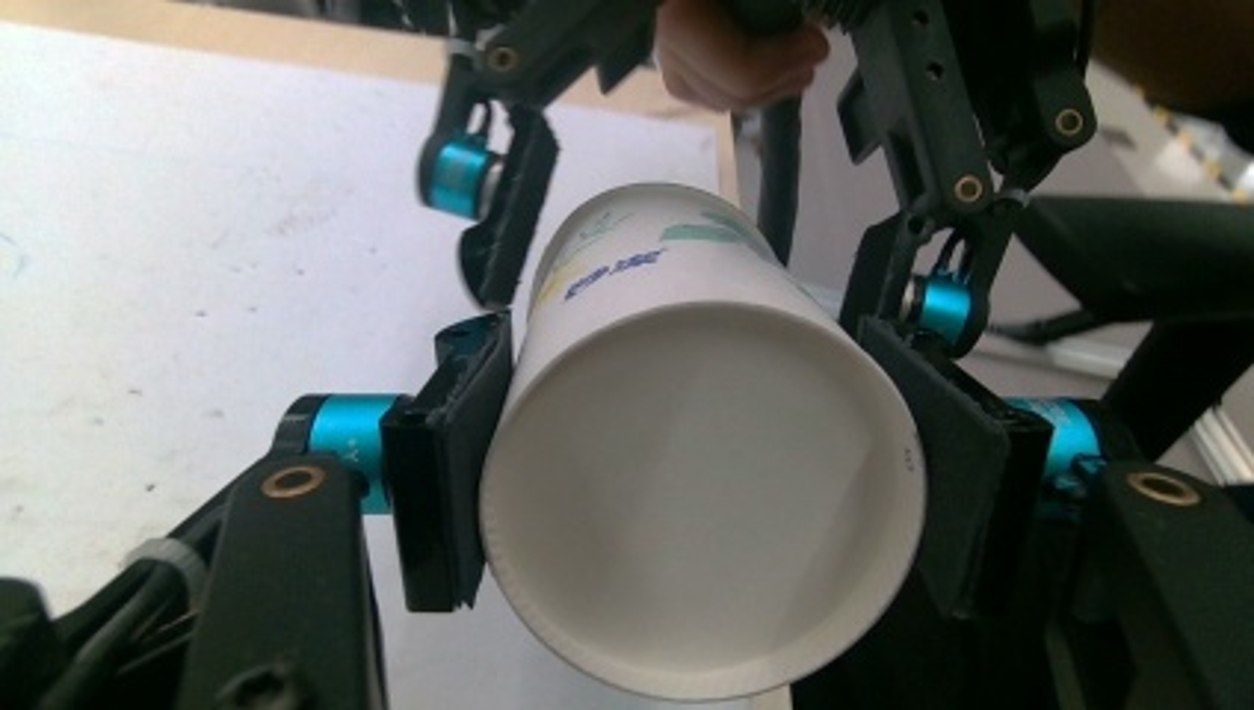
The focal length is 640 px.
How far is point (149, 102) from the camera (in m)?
0.368
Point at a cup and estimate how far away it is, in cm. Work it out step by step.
Position in the image: (702, 489)
Opposite edges: (509, 398), (921, 509)
Size in the image = √((921 - 509)² + (509 - 398)²) = 427 px
True size ≈ 5.1 cm
Distance from the camera = focal length × true size / size in the image = 640 × 5.1 / 427 = 7.6 cm
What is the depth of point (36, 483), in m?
0.208
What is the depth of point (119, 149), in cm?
33.3
